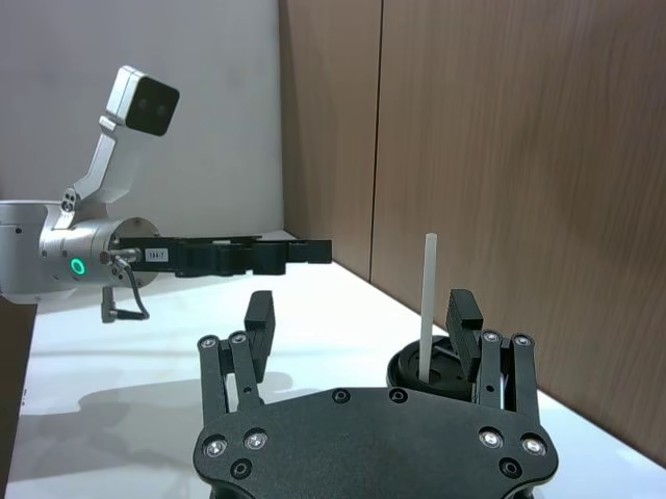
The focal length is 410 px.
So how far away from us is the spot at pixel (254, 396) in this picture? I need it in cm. 13.5 centimeters
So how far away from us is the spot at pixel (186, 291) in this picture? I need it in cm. 70.5 centimeters
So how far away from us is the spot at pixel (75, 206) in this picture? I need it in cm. 33.0 centimeters
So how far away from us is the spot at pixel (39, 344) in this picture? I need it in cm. 55.4 centimeters
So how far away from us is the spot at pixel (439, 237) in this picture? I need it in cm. 56.2 centimeters
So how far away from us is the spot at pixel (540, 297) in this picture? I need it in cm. 44.4 centimeters
